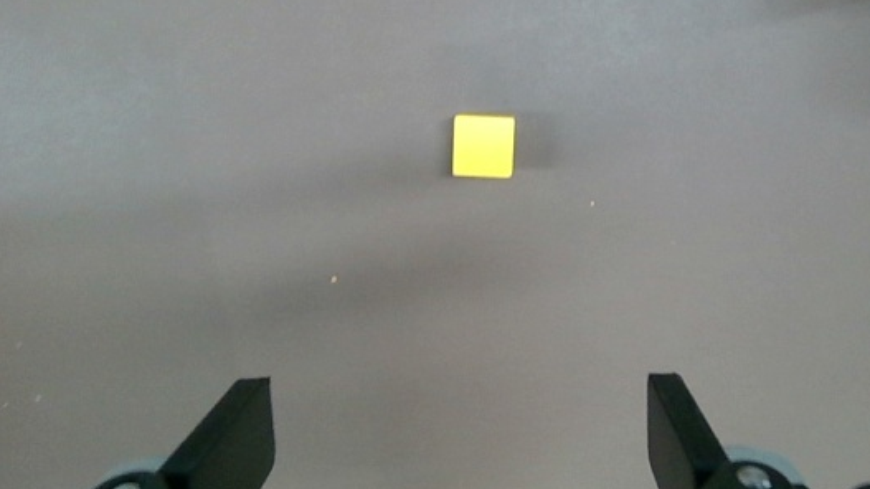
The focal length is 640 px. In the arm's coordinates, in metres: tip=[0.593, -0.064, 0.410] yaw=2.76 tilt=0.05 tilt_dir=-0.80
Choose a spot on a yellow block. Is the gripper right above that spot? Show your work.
Yellow block: pixel (482, 136)
Spot straight below the gripper: (507, 176)
Gap right in the picture ≈ -0.018 m
Gap up in the picture ≈ 0.040 m
Picture right, in the arm's axes = (cos(yaw), sin(yaw)) = (cos(2.76), sin(2.76)) = (-0.928, 0.372)
Picture up, in the arm's axes = (-sin(yaw), cos(yaw)) = (-0.372, -0.928)
Move = gap right * picture right + gap up * picture up = -0.018 * (-0.928, 0.372) + 0.040 * (-0.372, -0.928) = (0.002, -0.044) m
Goal = tip + move = (0.593, -0.064) + (0.002, -0.044) = (0.595, -0.108) m
Distance to move = sqrt(0.002^2 + (-0.044)^2) = 0.044 m
Lined up (within 0.02 m)? 0.044 >= 0.02, so no
